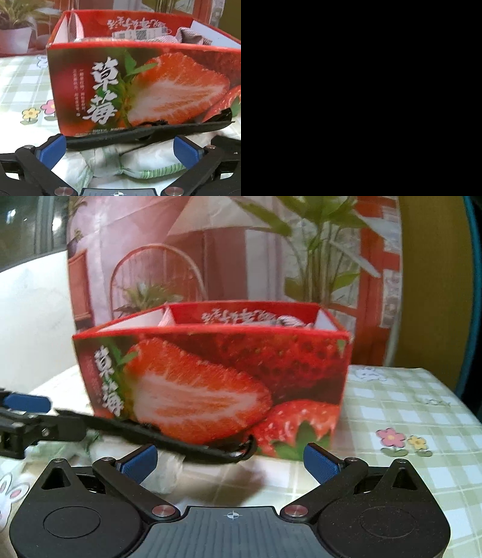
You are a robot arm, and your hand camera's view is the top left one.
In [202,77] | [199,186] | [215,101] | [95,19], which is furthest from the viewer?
[95,19]

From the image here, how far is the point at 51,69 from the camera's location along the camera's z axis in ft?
0.599

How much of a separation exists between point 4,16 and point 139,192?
0.620 m

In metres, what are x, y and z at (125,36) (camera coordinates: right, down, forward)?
(0.011, -0.134, 0.395)

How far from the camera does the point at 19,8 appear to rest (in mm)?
460

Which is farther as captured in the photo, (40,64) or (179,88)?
(40,64)

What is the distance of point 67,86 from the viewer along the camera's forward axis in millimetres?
196

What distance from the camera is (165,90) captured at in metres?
0.223

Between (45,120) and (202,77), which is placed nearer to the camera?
(202,77)

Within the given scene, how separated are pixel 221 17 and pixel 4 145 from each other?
743 millimetres

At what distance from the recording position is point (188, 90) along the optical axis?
0.230 meters

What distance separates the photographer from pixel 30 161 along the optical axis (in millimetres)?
79

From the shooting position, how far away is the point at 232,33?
62.8 centimetres

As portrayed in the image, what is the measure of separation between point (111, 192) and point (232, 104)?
283 millimetres

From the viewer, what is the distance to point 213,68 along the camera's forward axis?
21.9 centimetres

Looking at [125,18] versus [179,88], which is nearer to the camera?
[179,88]

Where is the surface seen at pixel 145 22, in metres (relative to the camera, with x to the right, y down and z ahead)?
(0.056, -0.165, 0.386)

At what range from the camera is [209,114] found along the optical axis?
269mm

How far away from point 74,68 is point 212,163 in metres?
0.155

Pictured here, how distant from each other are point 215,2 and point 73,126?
610mm

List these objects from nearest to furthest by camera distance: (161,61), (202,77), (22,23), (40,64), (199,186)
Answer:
(199,186) < (161,61) < (202,77) < (40,64) < (22,23)

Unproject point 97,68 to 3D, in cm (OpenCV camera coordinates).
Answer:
(-2.3, -3.0, 19.1)

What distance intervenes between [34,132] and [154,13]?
336 mm
